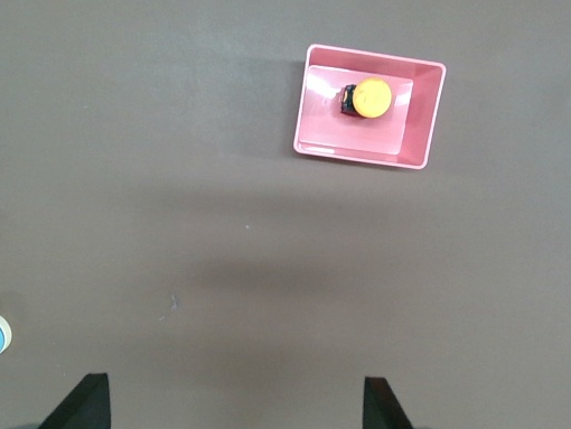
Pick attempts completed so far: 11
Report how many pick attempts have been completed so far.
11 pick attempts have been completed so far.
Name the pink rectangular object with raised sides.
a plastic tray or bin
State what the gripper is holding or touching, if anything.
The gripper isn't visibly holding or touching any object.
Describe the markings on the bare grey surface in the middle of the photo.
a few small whitish specks or scuffs
Estimate the distance from the camera to the pink bin near x=362, y=128.
20.9 inches
How far does point x=108, y=87 lie from the point of view of this shot?
19.7 inches
From where this photo was taken, how far away is point x=205, y=98?
20.2 inches
